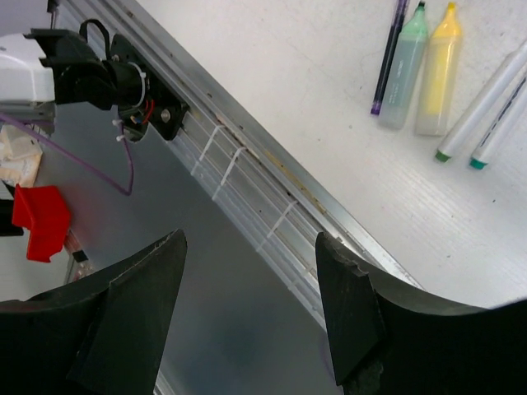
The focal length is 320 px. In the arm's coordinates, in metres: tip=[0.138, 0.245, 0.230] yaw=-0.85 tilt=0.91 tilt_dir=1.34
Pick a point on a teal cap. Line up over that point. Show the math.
Teal cap: at (478, 164)
Where the gripper would land: (386, 187)
Error right in the picture ≈ 0.075 m
Error up in the picture ≈ 0.028 m
Picture right, in the arm's axes = (cos(yaw), sin(yaw)) = (cos(-0.85), sin(-0.85)) = (0.660, -0.751)
Picture up, in the arm's axes = (-sin(yaw), cos(yaw)) = (0.751, 0.660)
Move = error right * picture right + error up * picture up = 0.075 * (0.660, -0.751) + 0.028 * (0.751, 0.660) = (0.071, -0.038) m
New position = tip + move = (0.138, 0.245) + (0.071, -0.038) = (0.209, 0.207) m
Distance to move = sqrt(0.071^2 + (-0.038)^2) = 0.081 m
Lined up before the move (within 0.02 m)? 0.081 >= 0.02, so no
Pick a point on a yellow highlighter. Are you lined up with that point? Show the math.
Yellow highlighter: at (447, 37)
Where the gripper would land: (386, 187)
Error right in the picture ≈ 0.043 m
Error up in the picture ≈ 0.128 m
Picture right, in the arm's axes = (cos(yaw), sin(yaw)) = (cos(-0.85), sin(-0.85)) = (0.660, -0.751)
Picture up, in the arm's axes = (-sin(yaw), cos(yaw)) = (0.751, 0.660)
Move = error right * picture right + error up * picture up = 0.043 * (0.660, -0.751) + 0.128 * (0.751, 0.660) = (0.125, 0.052) m
New position = tip + move = (0.138, 0.245) + (0.125, 0.052) = (0.263, 0.297) m
Distance to move = sqrt(0.125^2 + 0.052^2) = 0.135 m
Lined up (within 0.02 m)? 0.135 >= 0.02, so no
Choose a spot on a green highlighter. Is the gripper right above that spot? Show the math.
Green highlighter: at (412, 40)
Where the gripper would land: (386, 187)
Error right in the picture ≈ 0.018 m
Error up in the picture ≈ 0.129 m
Picture right, in the arm's axes = (cos(yaw), sin(yaw)) = (cos(-0.85), sin(-0.85)) = (0.660, -0.751)
Picture up, in the arm's axes = (-sin(yaw), cos(yaw)) = (0.751, 0.660)
Move = error right * picture right + error up * picture up = 0.018 * (0.660, -0.751) + 0.129 * (0.751, 0.660) = (0.109, 0.072) m
New position = tip + move = (0.138, 0.245) + (0.109, 0.072) = (0.247, 0.317) m
Distance to move = sqrt(0.109^2 + 0.072^2) = 0.131 m
Lined up (within 0.02 m)? 0.131 >= 0.02, so no
